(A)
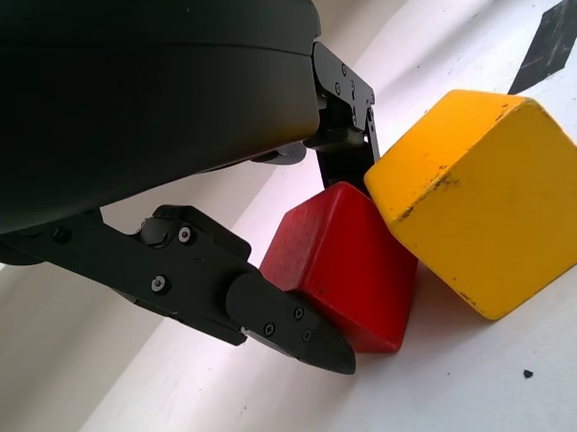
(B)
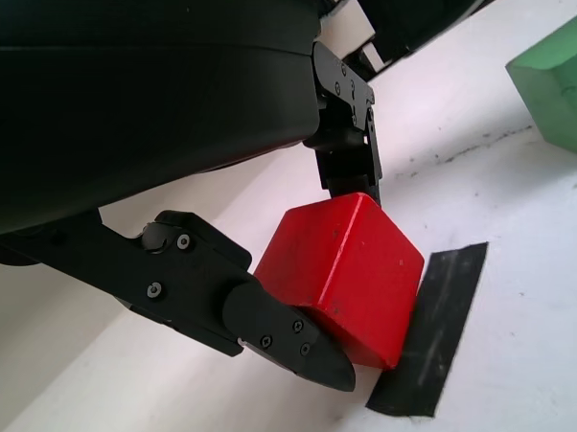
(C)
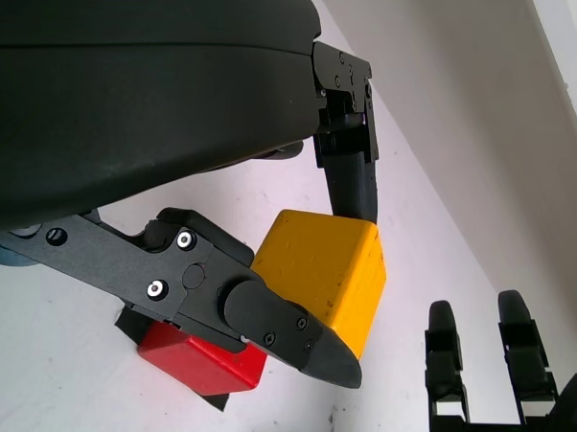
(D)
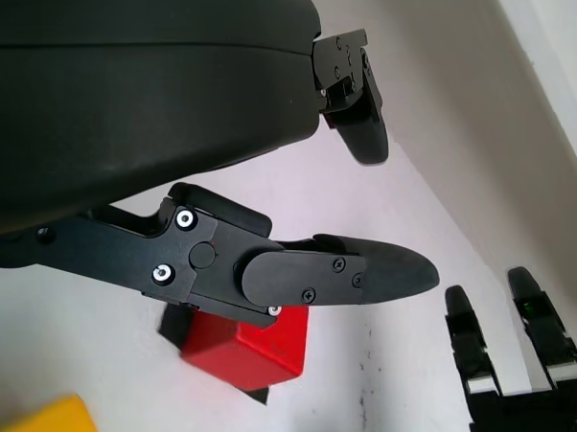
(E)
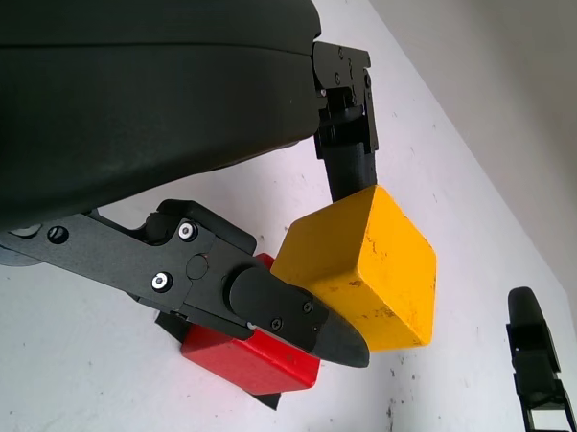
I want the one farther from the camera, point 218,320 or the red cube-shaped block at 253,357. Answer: I'd go with the red cube-shaped block at 253,357.
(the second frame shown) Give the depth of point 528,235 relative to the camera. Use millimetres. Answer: Looks like 154 millimeters.
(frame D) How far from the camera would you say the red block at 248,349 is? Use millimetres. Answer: About 174 millimeters.
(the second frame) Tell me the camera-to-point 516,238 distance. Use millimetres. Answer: The camera is 157 millimeters from point 516,238.
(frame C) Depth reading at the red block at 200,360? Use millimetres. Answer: About 173 millimeters from the camera.
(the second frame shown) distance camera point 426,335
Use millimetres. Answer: About 143 millimeters from the camera.
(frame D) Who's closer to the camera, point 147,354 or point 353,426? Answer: Point 147,354 is closest.
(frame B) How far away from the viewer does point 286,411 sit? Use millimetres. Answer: 151 millimeters or so.
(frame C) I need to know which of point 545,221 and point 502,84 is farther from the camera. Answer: Point 545,221 lies farther out.
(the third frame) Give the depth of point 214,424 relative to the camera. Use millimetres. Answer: Roughly 214 millimeters.
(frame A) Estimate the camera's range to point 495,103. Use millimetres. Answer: 105 millimeters, roughly.
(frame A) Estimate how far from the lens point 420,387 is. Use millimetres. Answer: Looks like 123 millimeters.
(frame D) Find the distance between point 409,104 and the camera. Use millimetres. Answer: It's roughly 548 millimeters from the lens.
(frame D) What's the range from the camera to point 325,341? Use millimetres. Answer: I'd estimate 297 millimeters.
